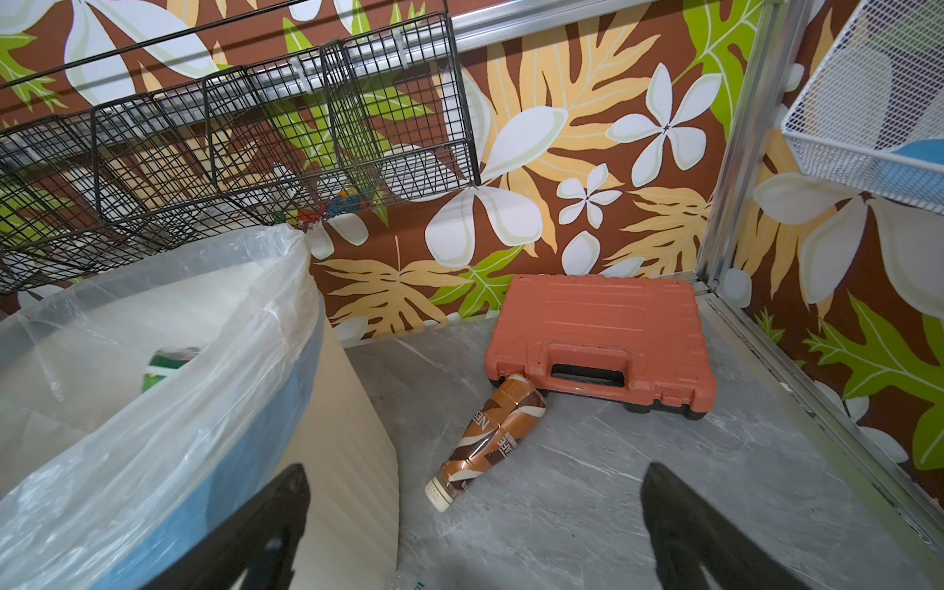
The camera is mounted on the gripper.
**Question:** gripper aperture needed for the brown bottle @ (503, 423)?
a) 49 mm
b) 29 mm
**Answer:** a

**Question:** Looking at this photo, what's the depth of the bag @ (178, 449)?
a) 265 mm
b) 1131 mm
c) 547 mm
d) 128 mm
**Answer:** d

